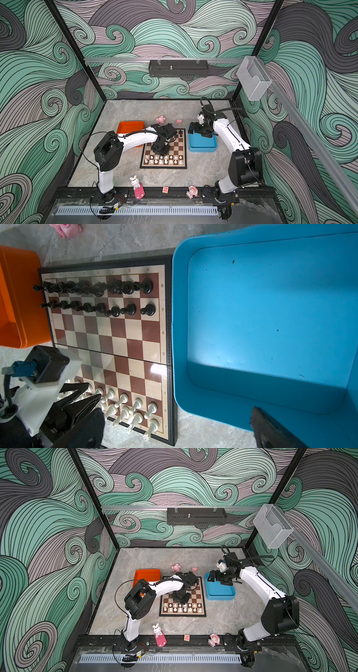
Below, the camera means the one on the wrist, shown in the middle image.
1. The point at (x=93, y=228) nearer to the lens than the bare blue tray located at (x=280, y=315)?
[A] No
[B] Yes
A
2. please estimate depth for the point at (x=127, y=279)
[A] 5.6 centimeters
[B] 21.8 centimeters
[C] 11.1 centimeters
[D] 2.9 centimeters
B
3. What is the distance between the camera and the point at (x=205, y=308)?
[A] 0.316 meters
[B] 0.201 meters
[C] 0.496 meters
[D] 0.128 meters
B
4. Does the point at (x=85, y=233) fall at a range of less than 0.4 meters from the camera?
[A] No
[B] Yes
B
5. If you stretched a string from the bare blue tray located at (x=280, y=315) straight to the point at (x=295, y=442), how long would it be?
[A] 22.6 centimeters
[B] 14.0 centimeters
B
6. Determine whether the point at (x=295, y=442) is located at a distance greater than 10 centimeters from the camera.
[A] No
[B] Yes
A
